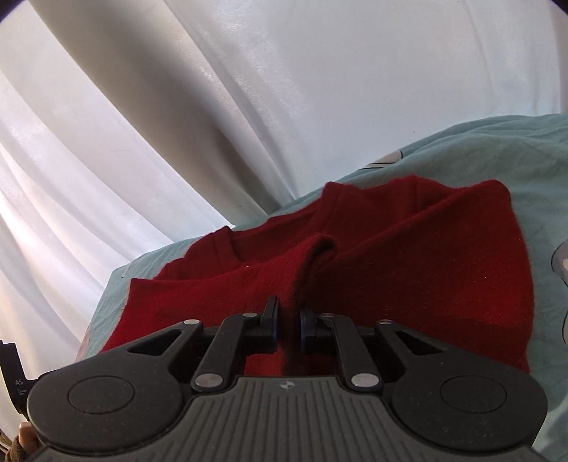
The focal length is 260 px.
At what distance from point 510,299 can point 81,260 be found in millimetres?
842

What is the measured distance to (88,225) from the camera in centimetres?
50.7

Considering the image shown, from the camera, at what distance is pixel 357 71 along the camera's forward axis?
256 mm

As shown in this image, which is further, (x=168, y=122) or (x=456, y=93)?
(x=168, y=122)

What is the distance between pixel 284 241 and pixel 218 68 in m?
0.228

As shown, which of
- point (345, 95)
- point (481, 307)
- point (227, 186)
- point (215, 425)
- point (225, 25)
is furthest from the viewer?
point (227, 186)

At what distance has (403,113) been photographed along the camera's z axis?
286mm

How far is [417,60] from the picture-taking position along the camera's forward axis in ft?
0.749

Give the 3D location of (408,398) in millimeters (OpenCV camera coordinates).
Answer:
(27, 35, 47)

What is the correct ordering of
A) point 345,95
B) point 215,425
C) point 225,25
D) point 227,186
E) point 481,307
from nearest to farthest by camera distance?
1. point 215,425
2. point 481,307
3. point 225,25
4. point 345,95
5. point 227,186

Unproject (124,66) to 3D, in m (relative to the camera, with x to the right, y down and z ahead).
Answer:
(-0.218, -0.232, 0.243)

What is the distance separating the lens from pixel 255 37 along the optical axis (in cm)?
23.6

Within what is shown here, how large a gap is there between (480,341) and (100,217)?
664 millimetres

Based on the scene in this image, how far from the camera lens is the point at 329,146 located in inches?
13.56

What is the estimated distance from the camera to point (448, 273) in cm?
14.3

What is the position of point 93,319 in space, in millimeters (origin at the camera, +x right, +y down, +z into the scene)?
(-546, 219, 572)

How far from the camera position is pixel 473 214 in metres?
0.153

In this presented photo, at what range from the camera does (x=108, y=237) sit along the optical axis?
54.3 cm

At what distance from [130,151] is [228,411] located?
1.465 feet

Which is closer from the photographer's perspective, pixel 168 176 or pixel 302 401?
pixel 302 401

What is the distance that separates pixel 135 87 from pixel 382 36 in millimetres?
314

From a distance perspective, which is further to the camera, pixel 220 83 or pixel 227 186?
pixel 227 186
